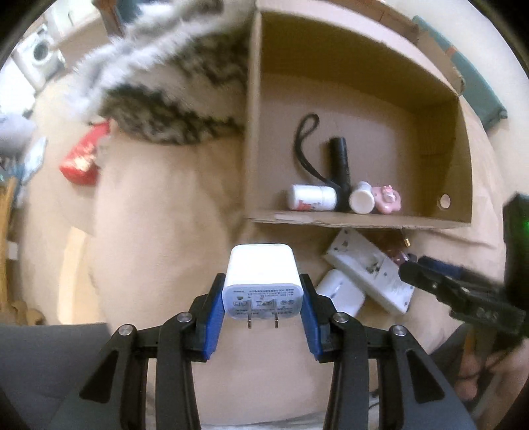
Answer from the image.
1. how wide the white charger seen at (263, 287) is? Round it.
0.04 metres
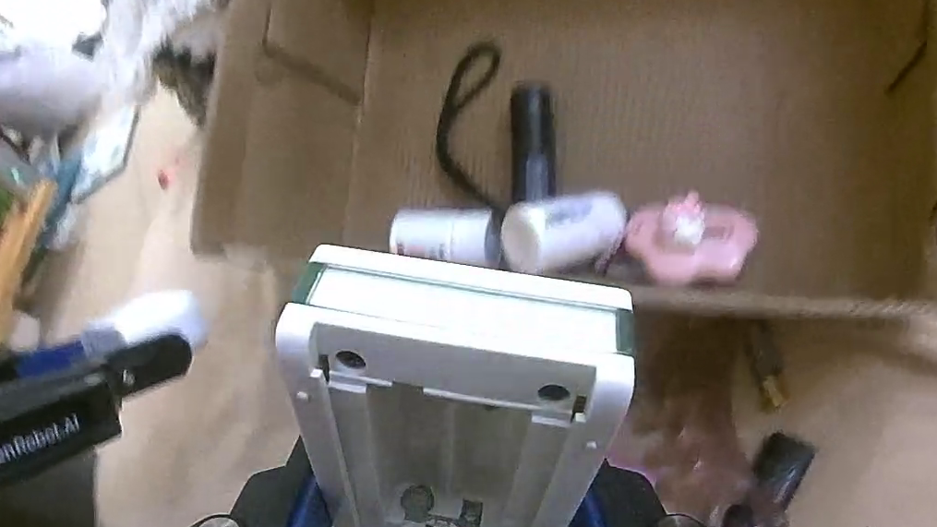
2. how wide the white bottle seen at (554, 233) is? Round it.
0.03 metres
